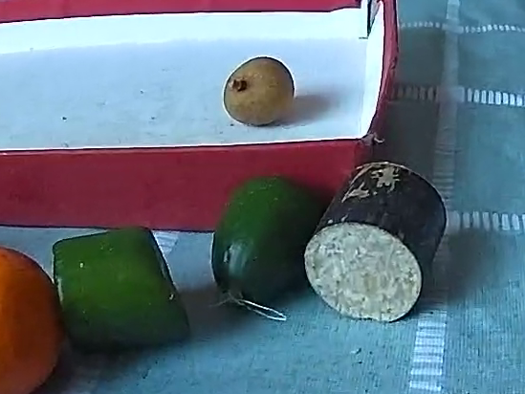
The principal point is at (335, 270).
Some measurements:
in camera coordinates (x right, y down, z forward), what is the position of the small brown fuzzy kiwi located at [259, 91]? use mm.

(-22, -63, 293)

